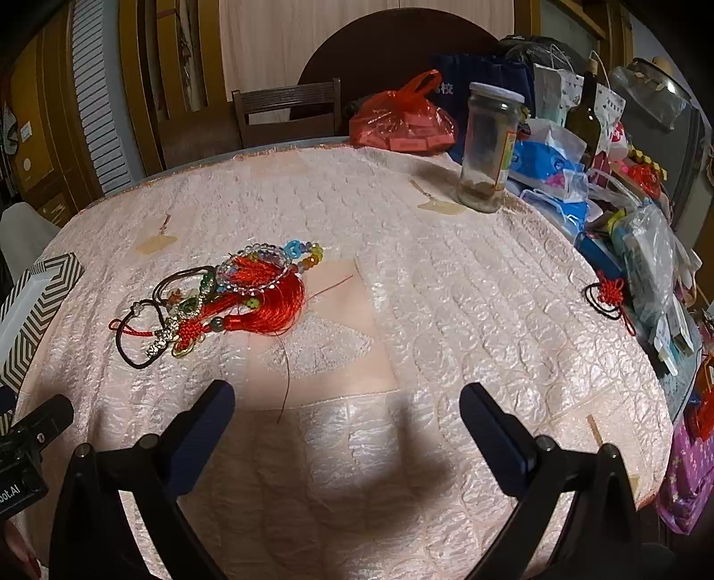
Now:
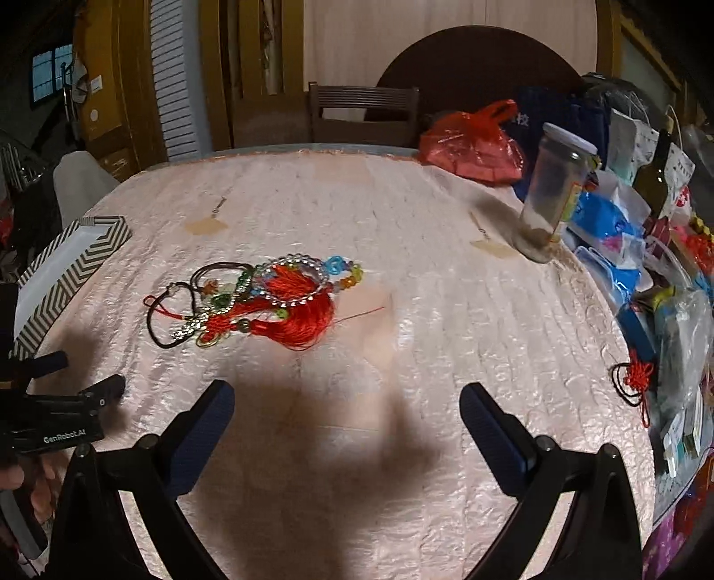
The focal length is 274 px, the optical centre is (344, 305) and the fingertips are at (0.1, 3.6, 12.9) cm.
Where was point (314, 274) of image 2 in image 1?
[276, 259]
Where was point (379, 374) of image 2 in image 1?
[365, 337]
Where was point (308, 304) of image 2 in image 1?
[277, 287]
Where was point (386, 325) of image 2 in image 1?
[358, 291]
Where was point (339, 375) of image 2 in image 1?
[325, 347]
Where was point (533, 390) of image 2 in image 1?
[516, 322]
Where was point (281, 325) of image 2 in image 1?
[255, 314]
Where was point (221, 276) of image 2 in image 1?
[182, 285]
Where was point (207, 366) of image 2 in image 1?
[188, 374]
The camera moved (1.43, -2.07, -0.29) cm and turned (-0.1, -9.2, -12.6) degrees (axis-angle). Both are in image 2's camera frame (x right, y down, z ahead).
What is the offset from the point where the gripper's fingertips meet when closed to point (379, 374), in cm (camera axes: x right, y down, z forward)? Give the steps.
In image 1: (365, 337)
Lens distortion: small
With the camera's turn undone = (365, 337) rotated by (0.1, 9.2, 12.6) degrees = (402, 346)
Parallax in y = 346 - 374 = -28 px
Pixels from centre = 346 - 305 = 41 px
Depth = (focal length * move down - pixels from centre * move ahead) / parallax = (274 * (-2.07) - 41 * (-0.29)) / (-28) = (-567.18 - (-11.89)) / (-28) = -555.29 / (-28) = 19.8 cm
Right of the camera = (x - centre x) * depth / focal length = (379 - 344) * 19.8 / 274 = 2.5 cm
Down from the camera = (y - centre y) * depth / focal length = (374 - 305) * 19.8 / 274 = 5.0 cm
From the fingertips = (right, down, depth) - fingertips = (2.5, 5.0, 19.8) - (0.1, 3.6, 12.9) = (2.4, 1.4, 6.9) cm
Between the fingers? no
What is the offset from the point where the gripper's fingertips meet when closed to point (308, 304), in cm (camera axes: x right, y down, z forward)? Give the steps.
In image 1: (277, 287)
Lens distortion: small
With the camera's turn undone = (277, 287) rotated by (0.1, 9.2, 12.6) degrees = (327, 278)
Parallax in y = 278 - 304 = -26 px
Pixels from centre = 278 - 305 = -27 px
Depth = (focal length * move down - pixels from centre * move ahead) / parallax = (274 * (-2.07) - (-27) * (-0.29)) / (-26) = (-567.18 - 7.83) / (-26) = -575.01 / (-26) = 22.1 cm
Right of the camera = (x - centre x) * depth / focal length = (308 - 344) * 22.1 / 274 = -2.9 cm
Down from the camera = (y - centre y) * depth / focal length = (304 - 305) * 22.1 / 274 = -0.1 cm
From the fingertips = (right, down, depth) - fingertips = (-2.9, -0.1, 22.1) - (0.1, 3.6, 12.9) = (-3.0, -3.7, 9.2) cm
Between the fingers? no
